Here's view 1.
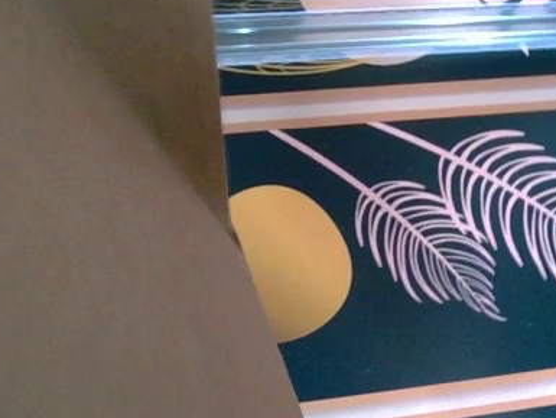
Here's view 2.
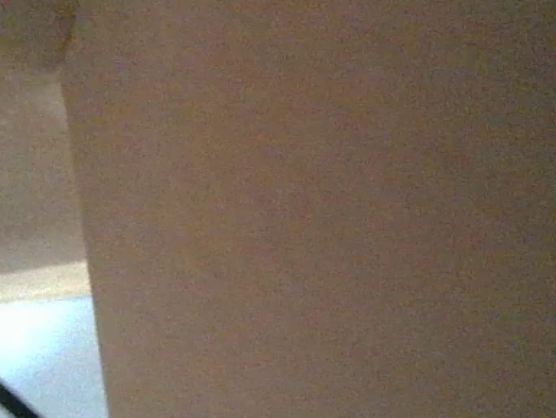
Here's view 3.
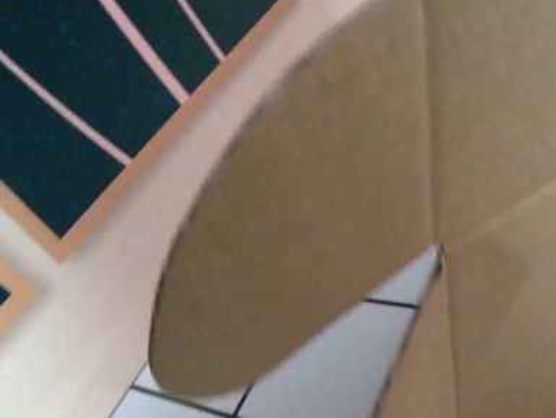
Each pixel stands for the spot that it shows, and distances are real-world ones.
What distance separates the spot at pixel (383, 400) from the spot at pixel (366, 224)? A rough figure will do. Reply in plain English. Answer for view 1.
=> The distance from the spot at pixel (383, 400) to the spot at pixel (366, 224) is 200 millimetres.
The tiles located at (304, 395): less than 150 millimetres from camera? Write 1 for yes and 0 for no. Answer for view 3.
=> 0
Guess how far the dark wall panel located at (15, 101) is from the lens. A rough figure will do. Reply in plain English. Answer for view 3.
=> Seen from the camera, the dark wall panel located at (15, 101) lies at a depth of 355 millimetres.
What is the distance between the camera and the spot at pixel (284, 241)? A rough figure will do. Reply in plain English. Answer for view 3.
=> As far as I can tell, the spot at pixel (284, 241) is 71 millimetres from the camera.
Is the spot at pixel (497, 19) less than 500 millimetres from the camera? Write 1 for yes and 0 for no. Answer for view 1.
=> 0
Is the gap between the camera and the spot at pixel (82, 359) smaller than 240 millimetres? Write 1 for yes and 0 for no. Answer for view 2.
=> 1
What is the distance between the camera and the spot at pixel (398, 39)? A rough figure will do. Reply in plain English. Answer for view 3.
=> The distance between the lens and the spot at pixel (398, 39) is 61 millimetres.
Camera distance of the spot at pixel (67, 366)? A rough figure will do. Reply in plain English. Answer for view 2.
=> The range from the camera to the spot at pixel (67, 366) is 137 millimetres.
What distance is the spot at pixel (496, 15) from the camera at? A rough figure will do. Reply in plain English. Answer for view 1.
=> The range from the camera to the spot at pixel (496, 15) is 654 millimetres.
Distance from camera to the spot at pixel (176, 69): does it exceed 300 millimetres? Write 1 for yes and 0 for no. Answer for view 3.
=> 1
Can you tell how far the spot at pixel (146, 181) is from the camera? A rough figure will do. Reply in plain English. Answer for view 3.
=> The depth at the spot at pixel (146, 181) is 424 millimetres.
